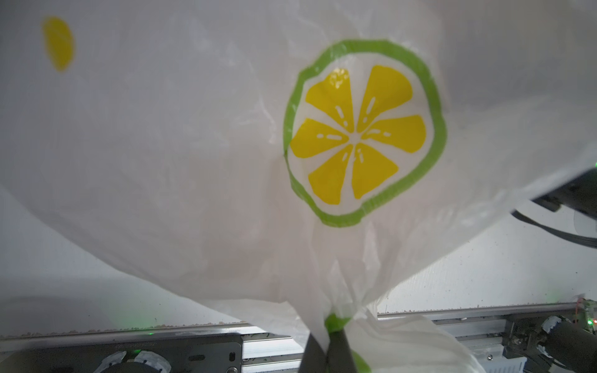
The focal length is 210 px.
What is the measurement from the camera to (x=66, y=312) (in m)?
0.192

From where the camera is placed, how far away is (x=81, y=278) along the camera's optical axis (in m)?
0.194

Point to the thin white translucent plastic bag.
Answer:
(193, 145)

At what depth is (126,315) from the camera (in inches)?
8.10

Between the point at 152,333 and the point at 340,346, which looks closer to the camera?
the point at 340,346

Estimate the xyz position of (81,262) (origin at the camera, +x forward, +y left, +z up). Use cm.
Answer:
(19.3, 21.5, -5.6)

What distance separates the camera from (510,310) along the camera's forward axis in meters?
0.325

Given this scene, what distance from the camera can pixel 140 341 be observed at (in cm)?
20.9

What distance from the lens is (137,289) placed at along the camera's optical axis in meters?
0.205

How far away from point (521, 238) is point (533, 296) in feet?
0.343

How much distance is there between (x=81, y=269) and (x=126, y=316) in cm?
5.8

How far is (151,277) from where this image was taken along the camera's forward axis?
0.195 meters

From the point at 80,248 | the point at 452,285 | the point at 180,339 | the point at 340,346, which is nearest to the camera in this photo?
the point at 340,346

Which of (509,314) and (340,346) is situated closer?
(340,346)

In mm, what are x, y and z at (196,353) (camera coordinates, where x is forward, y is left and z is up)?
(219, 123, -153)

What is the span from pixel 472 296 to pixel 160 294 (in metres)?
0.400

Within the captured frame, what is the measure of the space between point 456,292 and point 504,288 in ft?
0.290

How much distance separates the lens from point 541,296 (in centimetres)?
33.9
